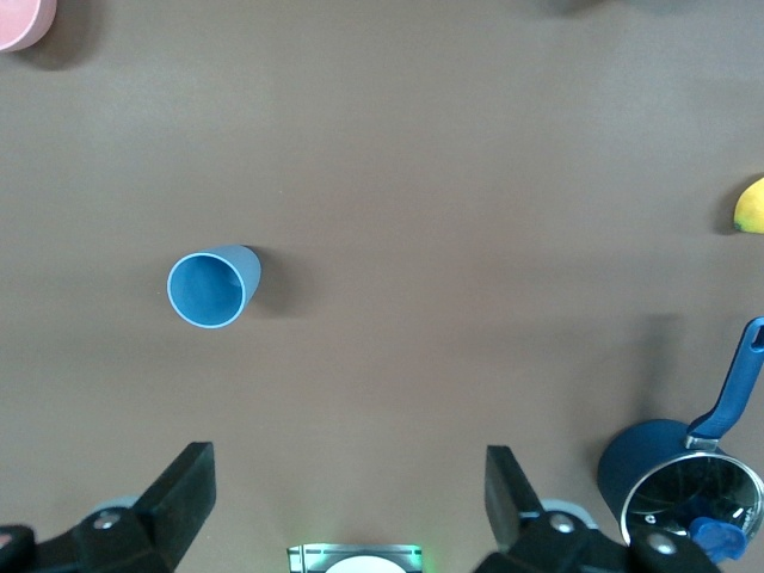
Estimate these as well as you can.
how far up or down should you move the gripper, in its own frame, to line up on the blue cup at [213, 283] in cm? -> 2.2 centimeters up
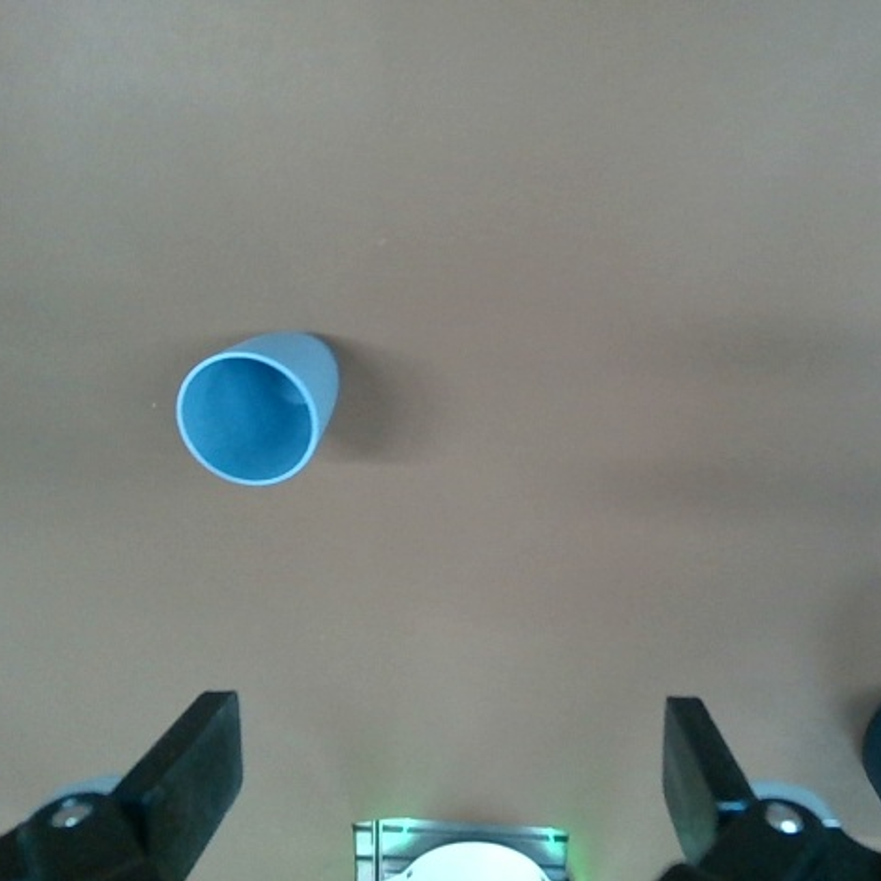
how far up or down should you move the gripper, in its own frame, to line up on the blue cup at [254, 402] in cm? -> 5.5 centimeters up
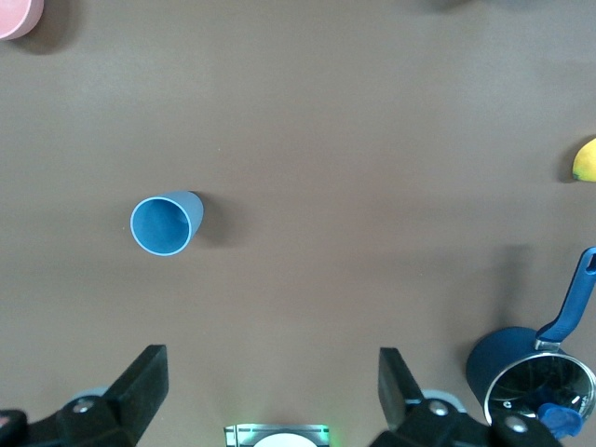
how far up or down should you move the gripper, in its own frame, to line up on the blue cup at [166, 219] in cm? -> 2.5 centimeters up
